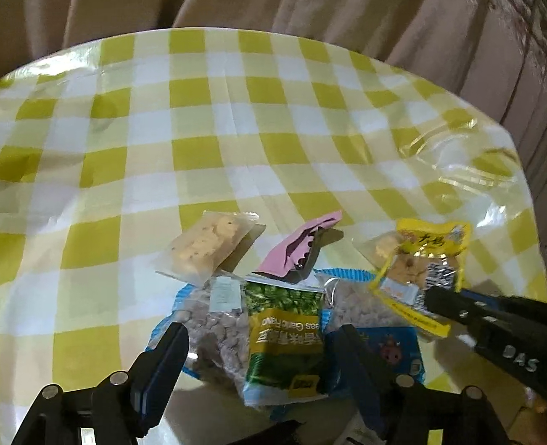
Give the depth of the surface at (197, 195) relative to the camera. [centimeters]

24.8cm

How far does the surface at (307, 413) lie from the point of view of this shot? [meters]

0.122m

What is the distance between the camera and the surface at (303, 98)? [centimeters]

37.4cm

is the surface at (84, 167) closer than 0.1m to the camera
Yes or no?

no

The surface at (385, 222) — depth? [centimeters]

27.2cm

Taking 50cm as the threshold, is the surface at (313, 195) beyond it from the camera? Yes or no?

no

